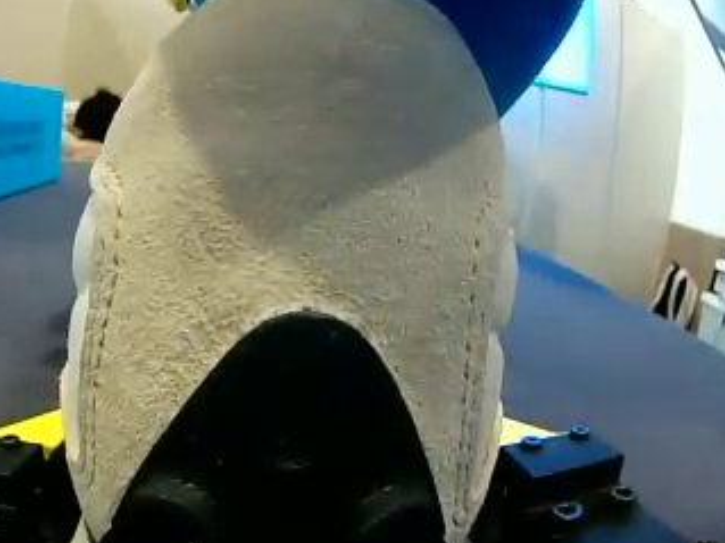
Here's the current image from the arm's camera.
### 0.2m: is the spot at column 594, row 337 farther than that from the camera? Return a boolean.
True

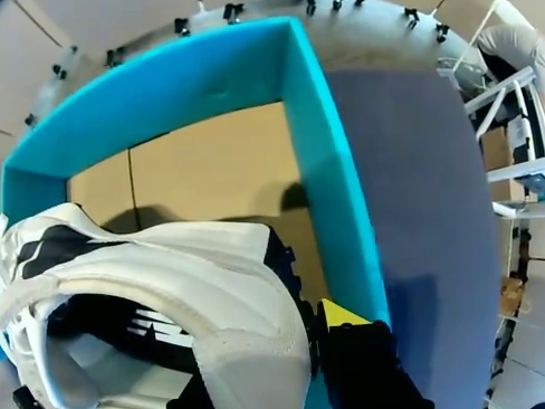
### 0.1m: is the spot at column 321, row 276 farther than that from the camera? Return a boolean.
True

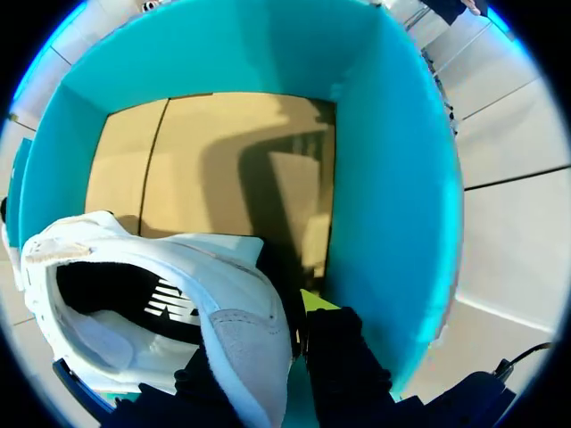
### 0.4m: is the spot at column 292, row 176 farther than that from the camera? Return a boolean.
False

